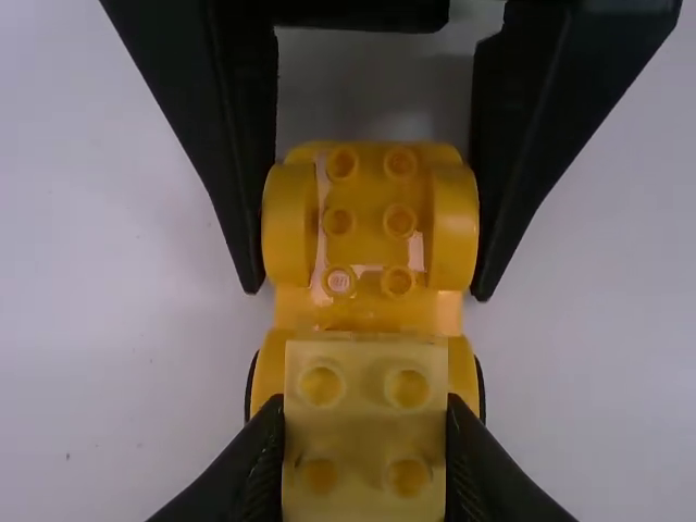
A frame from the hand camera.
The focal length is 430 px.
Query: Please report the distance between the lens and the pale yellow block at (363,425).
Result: That's 87 millimetres.
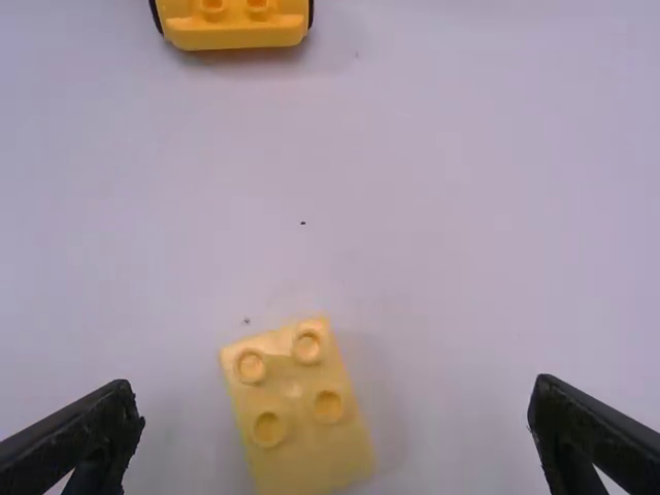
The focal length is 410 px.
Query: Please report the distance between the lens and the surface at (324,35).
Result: That's 175 millimetres.
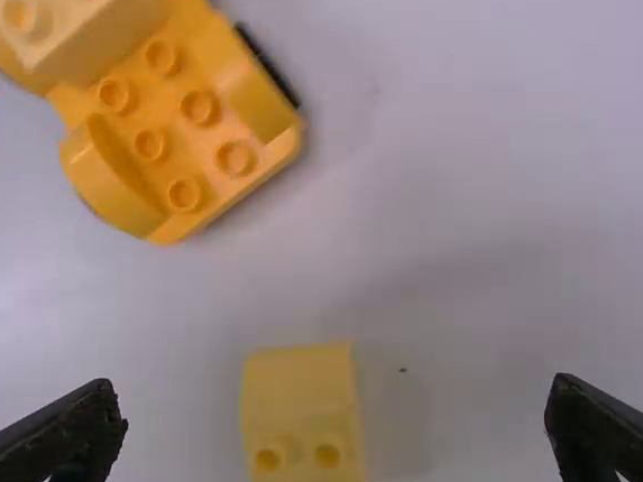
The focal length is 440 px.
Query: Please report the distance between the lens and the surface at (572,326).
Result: That's 125 millimetres.
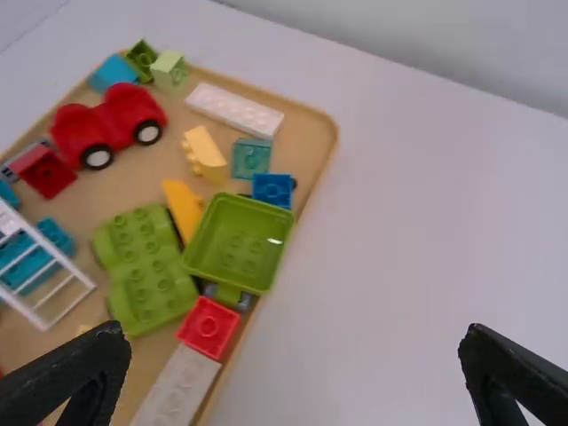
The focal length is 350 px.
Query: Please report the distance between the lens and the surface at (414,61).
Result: That's 425 millimetres.
